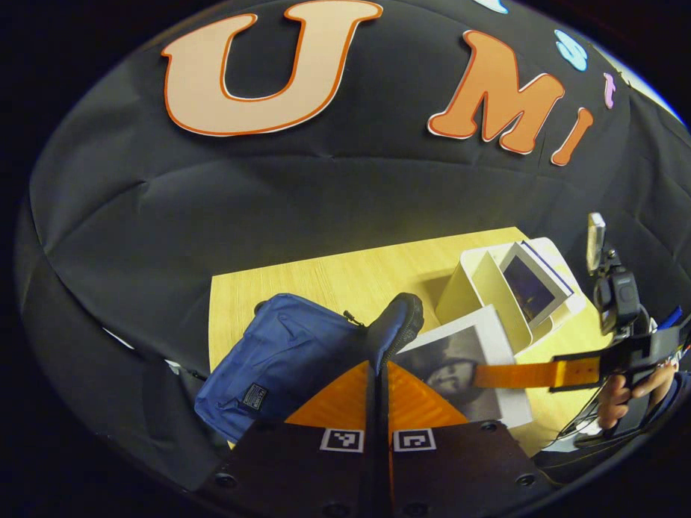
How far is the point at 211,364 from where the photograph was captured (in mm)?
407

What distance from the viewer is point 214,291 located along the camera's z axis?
545mm

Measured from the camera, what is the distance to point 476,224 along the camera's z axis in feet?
2.32

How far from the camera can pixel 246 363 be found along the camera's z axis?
0.34 metres

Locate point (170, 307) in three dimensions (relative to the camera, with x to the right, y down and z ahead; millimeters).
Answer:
(-506, 149, 538)

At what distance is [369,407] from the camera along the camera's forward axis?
82mm

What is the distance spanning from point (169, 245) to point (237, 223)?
0.596ft

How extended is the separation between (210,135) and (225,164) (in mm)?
71

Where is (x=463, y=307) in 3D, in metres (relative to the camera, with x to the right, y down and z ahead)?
(0.240, 0.112, 0.437)

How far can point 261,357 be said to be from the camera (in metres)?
0.35

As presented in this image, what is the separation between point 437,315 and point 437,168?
398 millimetres

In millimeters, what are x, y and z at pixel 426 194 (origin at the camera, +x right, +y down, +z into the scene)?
(193, -179, 533)

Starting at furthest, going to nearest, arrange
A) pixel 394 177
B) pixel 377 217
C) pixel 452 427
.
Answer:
pixel 377 217, pixel 394 177, pixel 452 427

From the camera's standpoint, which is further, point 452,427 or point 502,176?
point 502,176

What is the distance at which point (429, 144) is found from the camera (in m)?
0.40

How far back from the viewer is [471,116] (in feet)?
1.11

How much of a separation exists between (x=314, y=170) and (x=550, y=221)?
111.7 centimetres

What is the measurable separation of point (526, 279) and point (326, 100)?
51.5cm

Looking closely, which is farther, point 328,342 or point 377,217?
point 377,217

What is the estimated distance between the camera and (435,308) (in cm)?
55.7

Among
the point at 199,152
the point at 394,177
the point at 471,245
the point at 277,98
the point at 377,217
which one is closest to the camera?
the point at 277,98

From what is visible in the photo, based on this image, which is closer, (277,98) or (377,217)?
(277,98)

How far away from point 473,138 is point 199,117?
0.52 m
